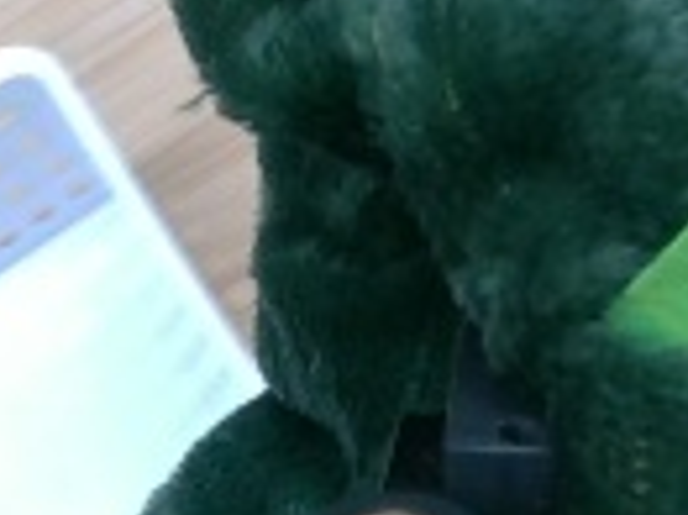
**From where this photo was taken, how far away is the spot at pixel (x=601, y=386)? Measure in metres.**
About 0.076 meters

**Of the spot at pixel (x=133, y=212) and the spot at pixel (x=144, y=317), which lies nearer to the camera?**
The spot at pixel (x=133, y=212)

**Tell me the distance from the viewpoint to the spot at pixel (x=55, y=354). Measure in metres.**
About 0.388 meters

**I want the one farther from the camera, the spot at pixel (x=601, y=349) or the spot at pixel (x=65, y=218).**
The spot at pixel (x=65, y=218)

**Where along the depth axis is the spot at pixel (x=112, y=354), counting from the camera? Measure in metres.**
About 0.384 meters

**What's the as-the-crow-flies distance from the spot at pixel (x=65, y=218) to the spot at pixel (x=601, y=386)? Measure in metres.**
About 0.338 meters

